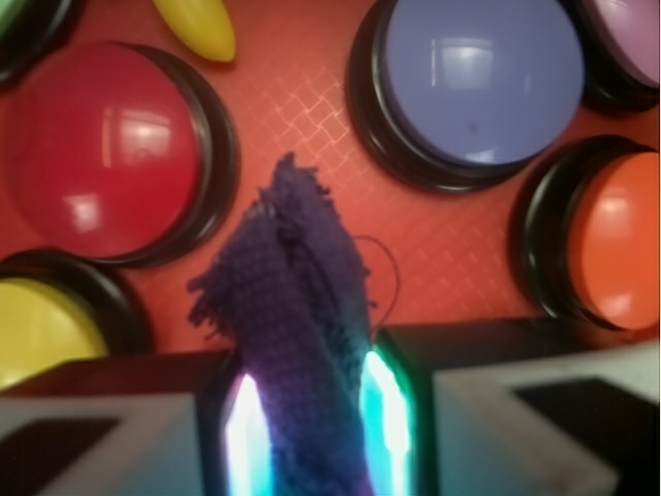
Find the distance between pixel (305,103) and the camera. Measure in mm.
~141 millimeters
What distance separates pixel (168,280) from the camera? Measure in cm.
~14.6 centimeters
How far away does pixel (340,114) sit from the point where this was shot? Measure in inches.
~5.6 inches
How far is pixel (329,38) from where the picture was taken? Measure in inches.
~5.4 inches
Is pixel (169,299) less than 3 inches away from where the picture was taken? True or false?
false
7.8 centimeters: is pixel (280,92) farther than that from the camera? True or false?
true
